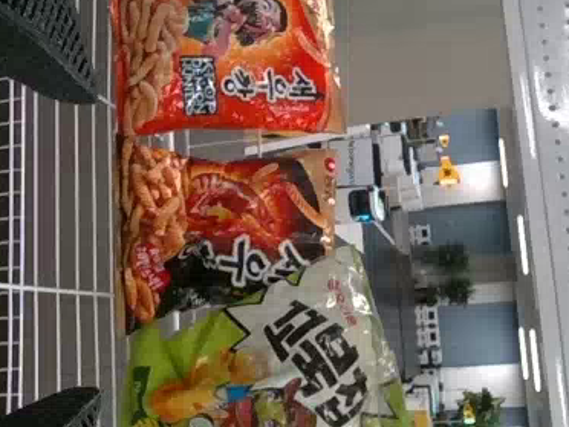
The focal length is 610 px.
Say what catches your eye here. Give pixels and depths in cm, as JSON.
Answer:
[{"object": "green bag", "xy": [266, 383], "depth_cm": 45.8}]

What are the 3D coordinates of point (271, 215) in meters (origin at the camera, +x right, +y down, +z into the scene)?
(-0.010, 0.002, 0.506)

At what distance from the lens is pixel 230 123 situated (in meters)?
0.548

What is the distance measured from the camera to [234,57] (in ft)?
1.783

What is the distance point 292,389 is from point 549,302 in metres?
0.231

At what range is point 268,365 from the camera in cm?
46.7

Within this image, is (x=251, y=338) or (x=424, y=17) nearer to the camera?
(x=251, y=338)

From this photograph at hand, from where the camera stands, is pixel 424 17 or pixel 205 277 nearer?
pixel 205 277

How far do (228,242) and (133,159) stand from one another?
104 mm

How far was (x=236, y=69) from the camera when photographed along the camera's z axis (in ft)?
1.790

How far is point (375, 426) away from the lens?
471 millimetres

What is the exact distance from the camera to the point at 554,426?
0.475m

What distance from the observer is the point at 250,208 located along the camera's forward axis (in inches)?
19.82

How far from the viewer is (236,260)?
1.651 ft

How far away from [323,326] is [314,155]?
15.2cm

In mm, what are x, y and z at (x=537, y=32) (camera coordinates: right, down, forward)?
(231, -165, 539)

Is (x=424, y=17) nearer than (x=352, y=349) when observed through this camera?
No

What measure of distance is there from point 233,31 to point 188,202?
0.156 meters
